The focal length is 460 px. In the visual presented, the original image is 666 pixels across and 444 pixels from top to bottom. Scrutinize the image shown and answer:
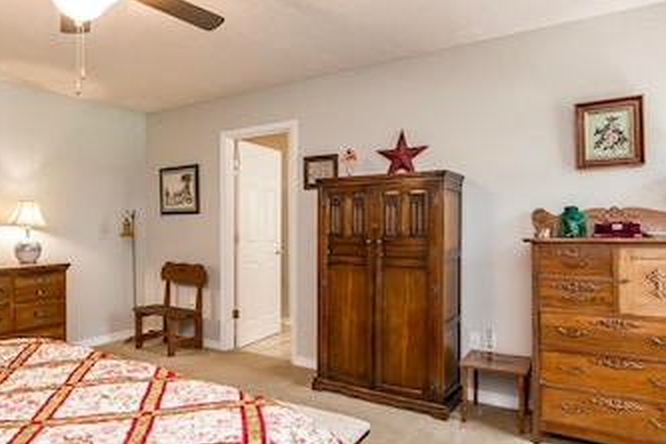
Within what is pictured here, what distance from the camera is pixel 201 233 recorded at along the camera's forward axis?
4775mm

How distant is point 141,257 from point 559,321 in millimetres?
4293

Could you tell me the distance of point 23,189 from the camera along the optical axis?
4.08 meters

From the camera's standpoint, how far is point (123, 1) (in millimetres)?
2548

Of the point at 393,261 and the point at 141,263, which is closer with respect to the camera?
the point at 393,261

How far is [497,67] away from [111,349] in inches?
167

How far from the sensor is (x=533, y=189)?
315 cm

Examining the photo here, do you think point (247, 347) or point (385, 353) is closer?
point (385, 353)

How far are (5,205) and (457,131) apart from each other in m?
3.92

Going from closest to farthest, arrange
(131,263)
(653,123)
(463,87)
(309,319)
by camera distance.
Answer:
(653,123), (463,87), (309,319), (131,263)

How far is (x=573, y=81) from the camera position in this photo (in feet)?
9.97

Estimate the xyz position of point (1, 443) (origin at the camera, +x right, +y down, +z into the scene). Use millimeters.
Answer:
(-855, 565, 1130)

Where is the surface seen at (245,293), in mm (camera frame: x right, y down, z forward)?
(-943, 734, 4744)

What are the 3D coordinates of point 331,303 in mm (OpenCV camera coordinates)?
(-36, 599, 3433)

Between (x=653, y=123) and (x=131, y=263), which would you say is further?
(x=131, y=263)

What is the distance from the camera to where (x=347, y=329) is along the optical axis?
338 centimetres

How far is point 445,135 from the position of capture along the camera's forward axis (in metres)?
3.46

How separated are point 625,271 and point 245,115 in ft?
11.0

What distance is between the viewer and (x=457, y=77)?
3.41 meters

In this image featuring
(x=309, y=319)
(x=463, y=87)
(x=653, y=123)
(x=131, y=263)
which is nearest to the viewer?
(x=653, y=123)

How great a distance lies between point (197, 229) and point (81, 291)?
131 cm

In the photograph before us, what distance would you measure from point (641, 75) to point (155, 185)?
14.7 feet

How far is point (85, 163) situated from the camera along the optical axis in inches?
180
